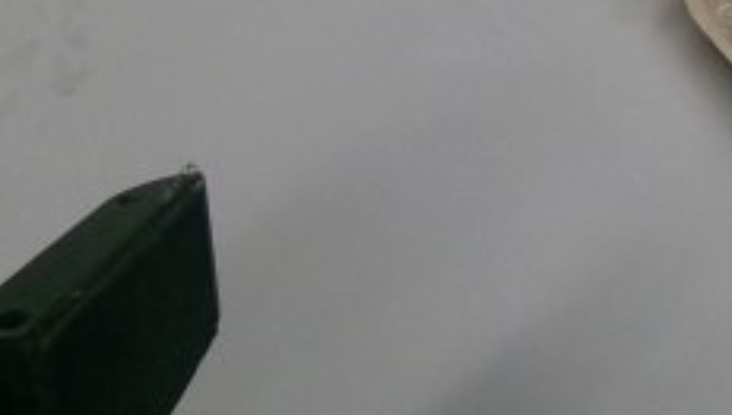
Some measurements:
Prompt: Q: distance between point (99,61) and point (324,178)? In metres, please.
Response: 0.104 metres.

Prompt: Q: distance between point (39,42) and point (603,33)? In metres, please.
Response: 0.198 metres.

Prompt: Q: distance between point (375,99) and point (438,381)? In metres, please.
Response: 0.089 metres.

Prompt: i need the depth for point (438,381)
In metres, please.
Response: 0.154 metres.

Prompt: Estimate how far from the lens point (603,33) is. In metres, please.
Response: 0.200 metres.

